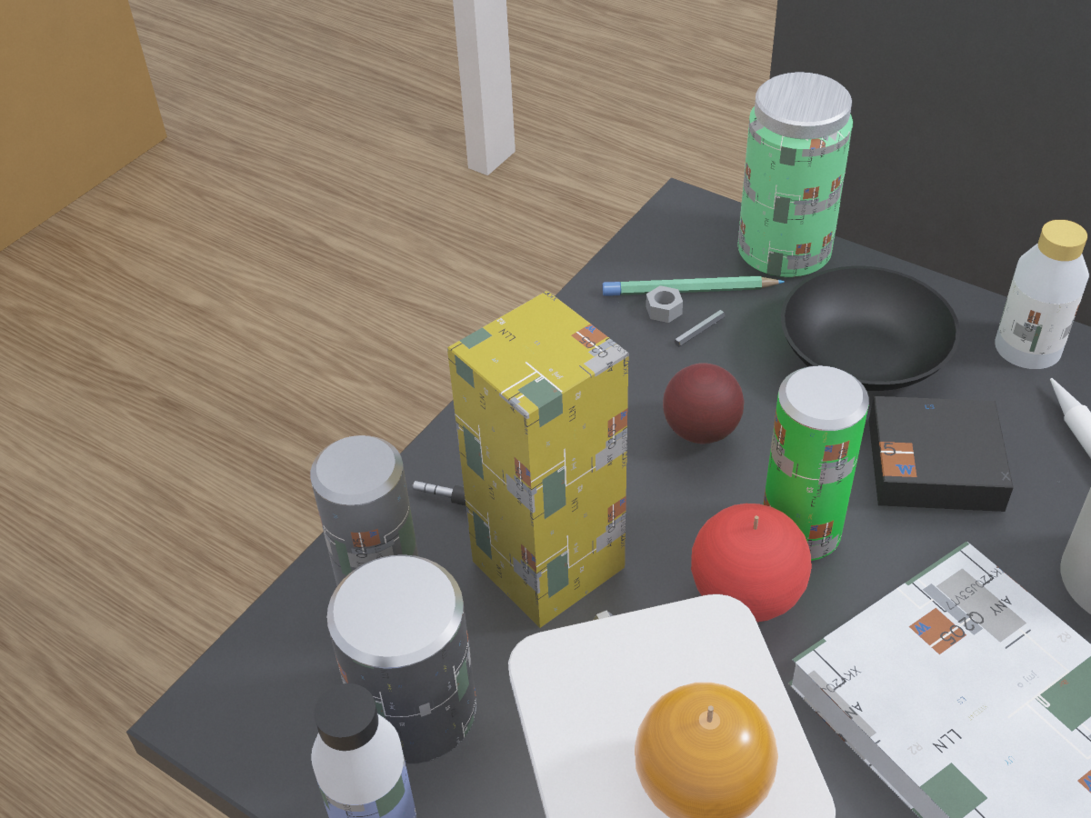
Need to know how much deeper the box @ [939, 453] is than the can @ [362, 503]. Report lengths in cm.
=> 14.9 cm
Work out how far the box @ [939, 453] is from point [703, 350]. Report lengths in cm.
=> 20.0 cm
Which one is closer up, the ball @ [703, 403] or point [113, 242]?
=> the ball @ [703, 403]
